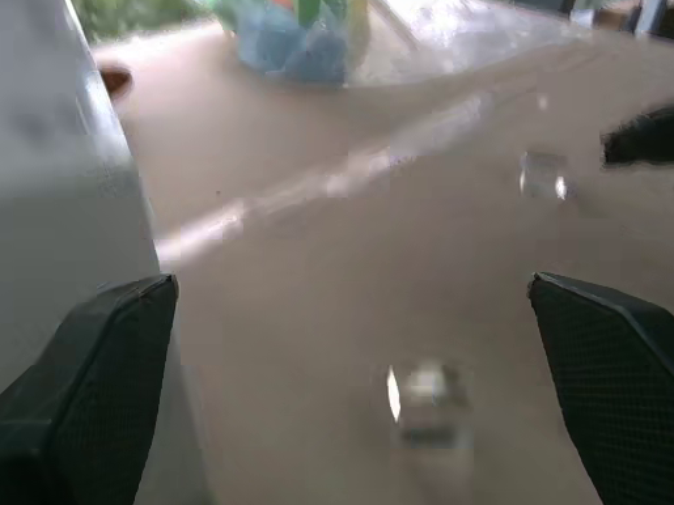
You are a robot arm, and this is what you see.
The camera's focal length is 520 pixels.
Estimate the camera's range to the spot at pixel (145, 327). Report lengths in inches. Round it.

3 inches

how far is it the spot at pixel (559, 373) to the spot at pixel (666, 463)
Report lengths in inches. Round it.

1 inch

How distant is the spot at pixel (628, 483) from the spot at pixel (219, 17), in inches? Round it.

24 inches

